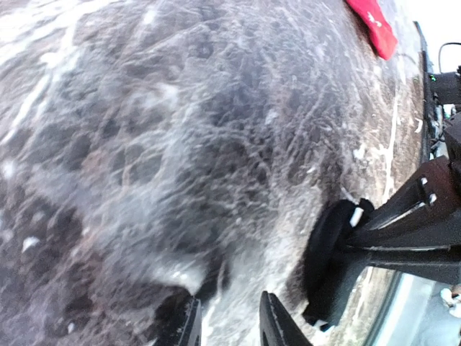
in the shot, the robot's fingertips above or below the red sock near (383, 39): below
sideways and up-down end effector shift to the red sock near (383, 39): 15.8 cm to the right; 13.5 cm up
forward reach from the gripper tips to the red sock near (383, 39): 16.6 cm
